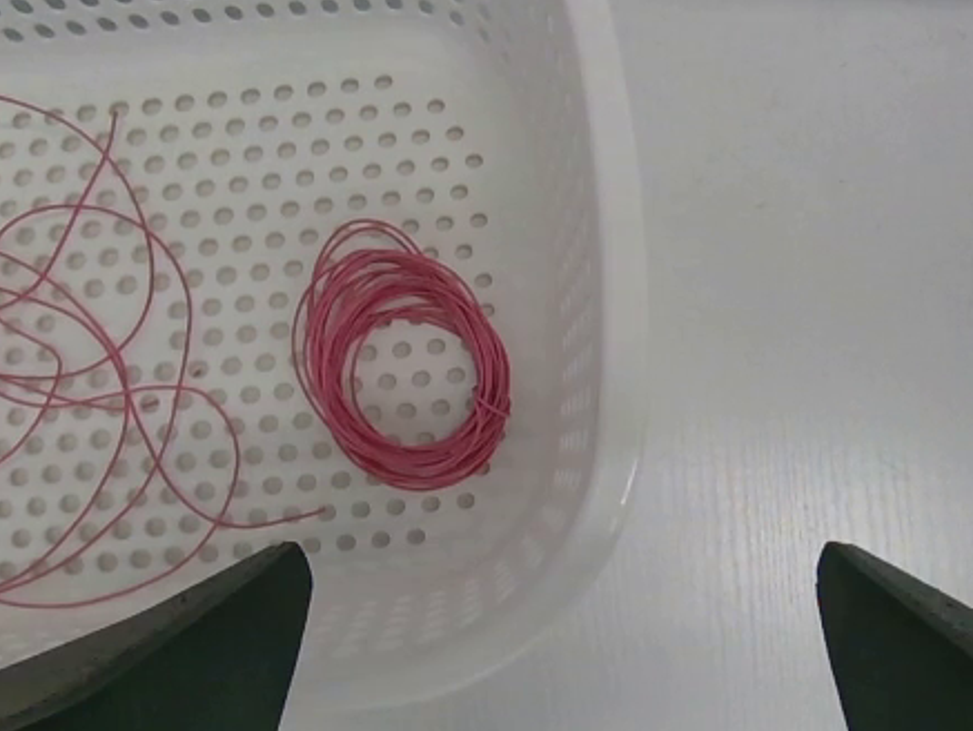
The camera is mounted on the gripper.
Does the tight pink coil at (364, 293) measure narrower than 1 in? nope
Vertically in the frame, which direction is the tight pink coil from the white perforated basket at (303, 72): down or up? down
